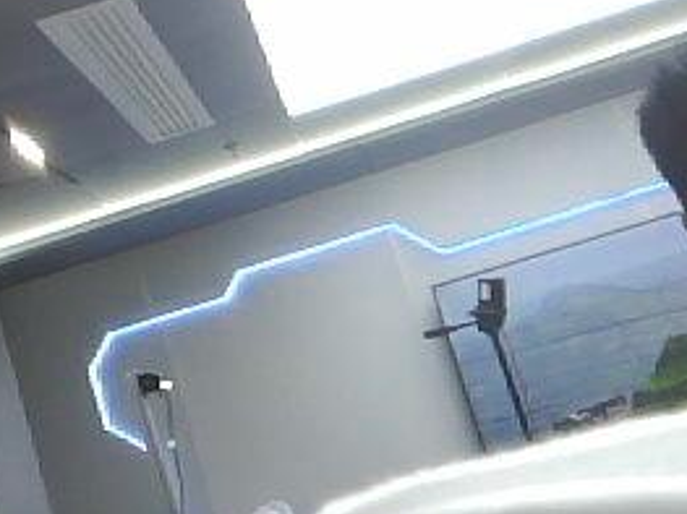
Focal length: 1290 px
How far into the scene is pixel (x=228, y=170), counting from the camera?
The camera depth at pixel (x=228, y=170) is 5.2 meters.
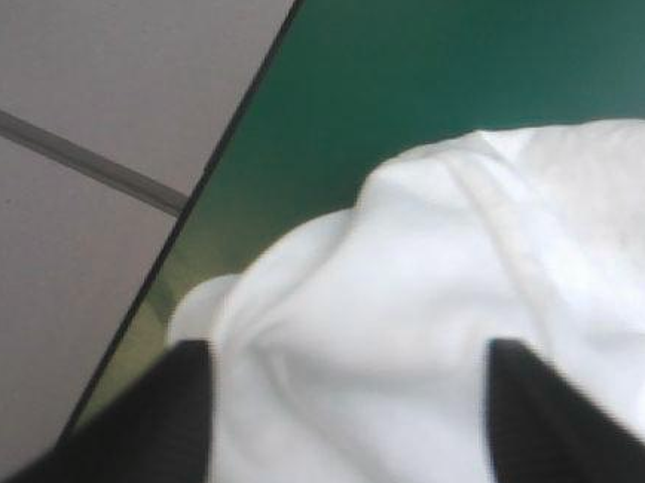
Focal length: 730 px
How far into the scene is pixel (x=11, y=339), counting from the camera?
The camera depth at pixel (x=11, y=339) is 0.3 meters.
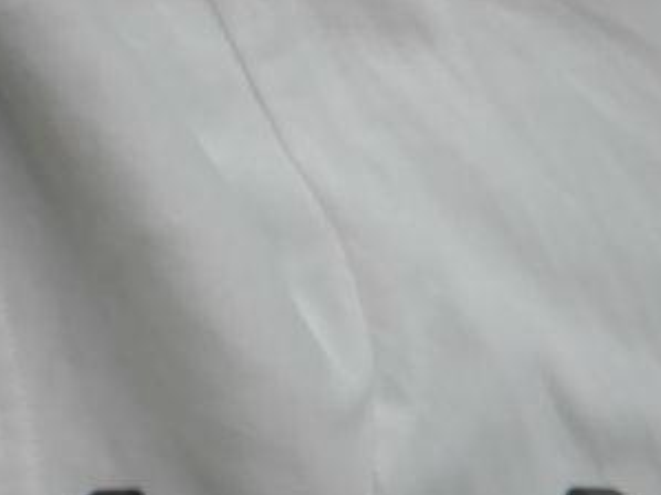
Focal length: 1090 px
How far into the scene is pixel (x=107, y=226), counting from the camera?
The camera depth at pixel (x=107, y=226) is 0.2 meters.
